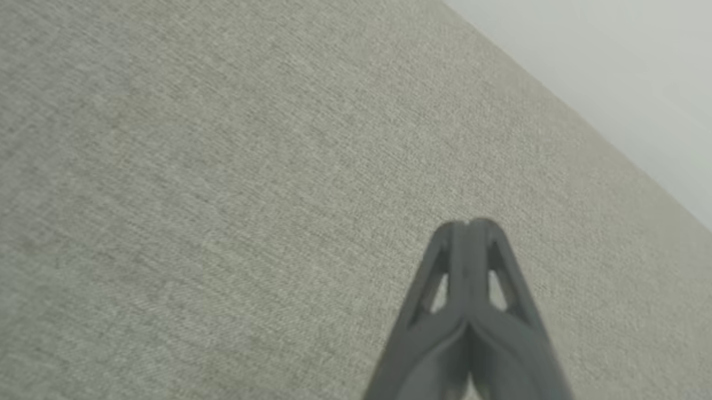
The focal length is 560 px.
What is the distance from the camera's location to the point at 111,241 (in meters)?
0.185

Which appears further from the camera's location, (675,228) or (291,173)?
(675,228)

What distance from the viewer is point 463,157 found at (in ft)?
0.978

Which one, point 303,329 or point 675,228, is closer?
point 303,329

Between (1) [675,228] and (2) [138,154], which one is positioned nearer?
(2) [138,154]

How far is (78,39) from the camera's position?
0.219 m

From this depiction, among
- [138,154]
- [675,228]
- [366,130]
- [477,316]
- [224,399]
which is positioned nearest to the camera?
[477,316]

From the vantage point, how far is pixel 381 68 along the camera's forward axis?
308 millimetres

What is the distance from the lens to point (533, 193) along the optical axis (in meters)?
0.315

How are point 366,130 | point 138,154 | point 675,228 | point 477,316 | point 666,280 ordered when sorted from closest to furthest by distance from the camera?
point 477,316 → point 138,154 → point 366,130 → point 666,280 → point 675,228

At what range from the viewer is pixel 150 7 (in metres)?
0.246

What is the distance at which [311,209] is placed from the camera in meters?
0.228

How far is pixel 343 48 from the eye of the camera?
11.81 inches

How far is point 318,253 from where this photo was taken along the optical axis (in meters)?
0.217

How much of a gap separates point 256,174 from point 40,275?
76mm

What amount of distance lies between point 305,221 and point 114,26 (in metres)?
0.100

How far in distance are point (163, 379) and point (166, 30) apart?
0.454 ft

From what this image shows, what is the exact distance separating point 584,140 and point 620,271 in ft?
0.410

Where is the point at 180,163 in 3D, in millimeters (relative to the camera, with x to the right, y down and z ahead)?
(-58, -13, 211)

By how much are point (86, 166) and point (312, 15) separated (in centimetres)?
14.9

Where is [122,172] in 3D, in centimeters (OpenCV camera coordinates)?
(-7.2, -0.9, 19.9)

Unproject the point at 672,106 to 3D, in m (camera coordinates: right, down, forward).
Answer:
(0.354, -0.108, 0.580)

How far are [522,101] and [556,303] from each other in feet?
0.551
